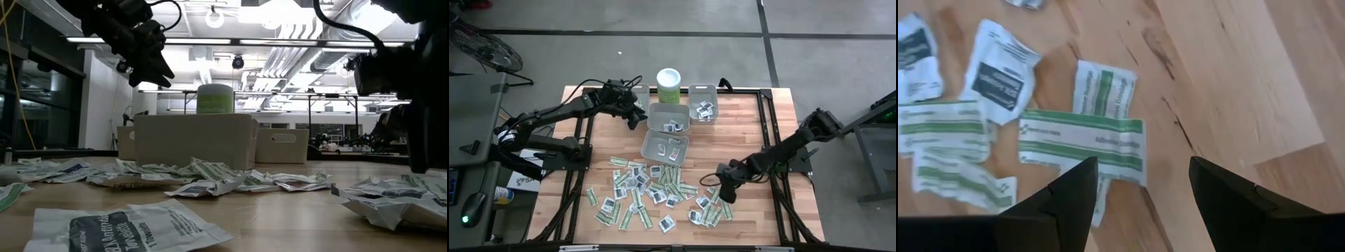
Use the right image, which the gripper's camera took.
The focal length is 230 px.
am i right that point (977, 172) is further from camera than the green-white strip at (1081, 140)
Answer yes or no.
Yes.

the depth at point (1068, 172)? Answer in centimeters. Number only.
8.5

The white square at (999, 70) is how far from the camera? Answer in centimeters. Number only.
14.0

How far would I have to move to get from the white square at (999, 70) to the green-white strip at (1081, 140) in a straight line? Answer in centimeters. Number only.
6.9

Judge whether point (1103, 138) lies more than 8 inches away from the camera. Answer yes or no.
No.

